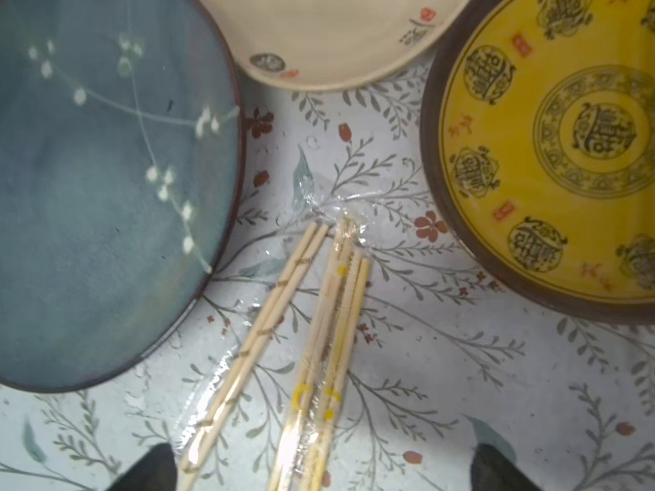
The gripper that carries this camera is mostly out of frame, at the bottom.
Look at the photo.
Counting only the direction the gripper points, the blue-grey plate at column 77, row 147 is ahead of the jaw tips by 5.5in.
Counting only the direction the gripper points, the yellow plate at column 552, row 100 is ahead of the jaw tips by 4.1in.
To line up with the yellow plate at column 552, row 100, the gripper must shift right.
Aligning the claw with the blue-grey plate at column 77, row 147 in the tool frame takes 5.8in left and 2.6in up.
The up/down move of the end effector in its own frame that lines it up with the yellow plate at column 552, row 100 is 3.5in up.
